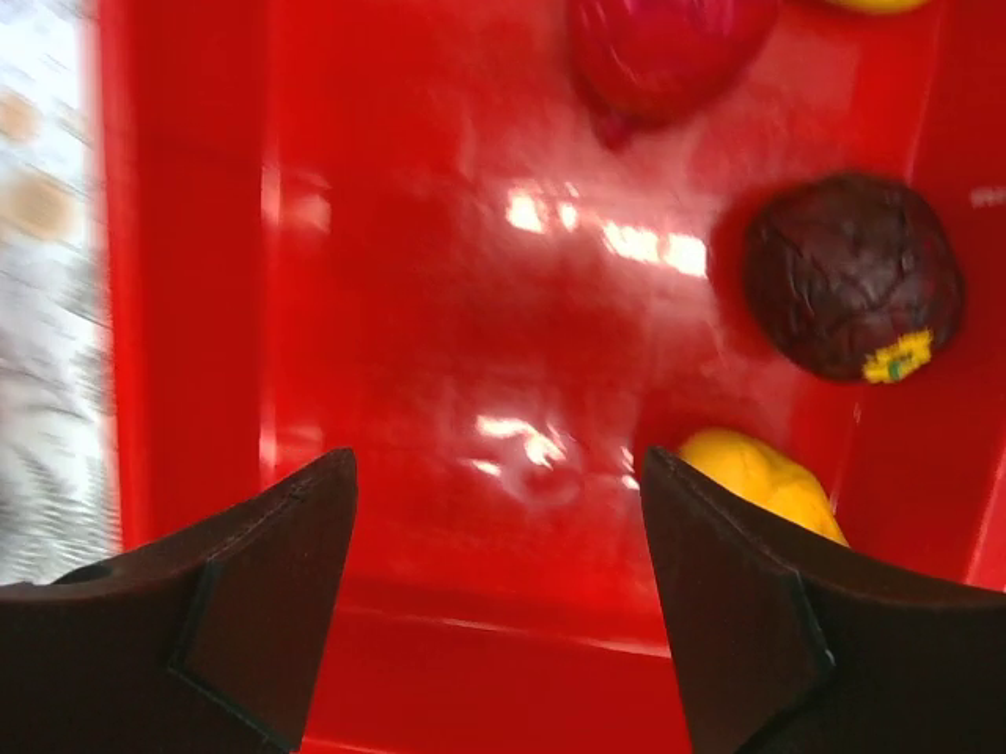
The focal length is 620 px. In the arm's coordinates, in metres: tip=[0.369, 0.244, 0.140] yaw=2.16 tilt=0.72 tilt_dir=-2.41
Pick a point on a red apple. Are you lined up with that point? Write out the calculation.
Red apple: at (668, 46)
Where the gripper would land if lowered straight down: (535, 384)
Gap right in the picture: about 0.044 m
Gap up in the picture: about 0.110 m
Picture right, in the arm's axes = (cos(yaw), sin(yaw)) = (cos(2.16), sin(2.16)) = (-0.556, 0.831)
Picture up, in the arm's axes = (-sin(yaw), cos(yaw)) = (-0.831, -0.556)
Move = gap right * picture right + gap up * picture up = 0.044 * (-0.556, 0.831) + 0.110 * (-0.831, -0.556) = (-0.116, -0.025) m
Target = tip + move = (0.369, 0.244) + (-0.116, -0.025) = (0.253, 0.219) m
Distance to move = sqrt((-0.116)^2 + (-0.025)^2) = 0.119 m
Lined up (within 0.02 m)? 0.119 >= 0.02, so no
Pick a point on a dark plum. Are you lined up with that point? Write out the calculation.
Dark plum: at (849, 275)
Where the gripper would land if lowered straight down: (535, 384)
Gap right in the picture: about 0.099 m
Gap up in the picture: about 0.044 m
Picture right, in the arm's axes = (cos(yaw), sin(yaw)) = (cos(2.16), sin(2.16)) = (-0.556, 0.831)
Picture up, in the arm's axes = (-sin(yaw), cos(yaw)) = (-0.831, -0.556)
Move = gap right * picture right + gap up * picture up = 0.099 * (-0.556, 0.831) + 0.044 * (-0.831, -0.556) = (-0.092, 0.058) m
Target = tip + move = (0.369, 0.244) + (-0.092, 0.058) = (0.277, 0.302) m
Distance to move = sqrt((-0.092)^2 + 0.058^2) = 0.109 m
Lined up (within 0.02 m)? 0.109 >= 0.02, so no
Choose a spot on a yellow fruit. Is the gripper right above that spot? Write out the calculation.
Yellow fruit: at (763, 478)
Where the gripper would land if lowered straight down: (535, 384)
Gap right in the picture: about 0.083 m
Gap up in the picture: about -0.024 m
Picture right, in the arm's axes = (cos(yaw), sin(yaw)) = (cos(2.16), sin(2.16)) = (-0.556, 0.831)
Picture up, in the arm's axes = (-sin(yaw), cos(yaw)) = (-0.831, -0.556)
Move = gap right * picture right + gap up * picture up = 0.083 * (-0.556, 0.831) + (-0.024) * (-0.831, -0.556) = (-0.026, 0.082) m
Target = tip + move = (0.369, 0.244) + (-0.026, 0.082) = (0.343, 0.326) m
Distance to move = sqrt((-0.026)^2 + 0.082^2) = 0.086 m
Lined up (within 0.02 m)? 0.086 >= 0.02, so no
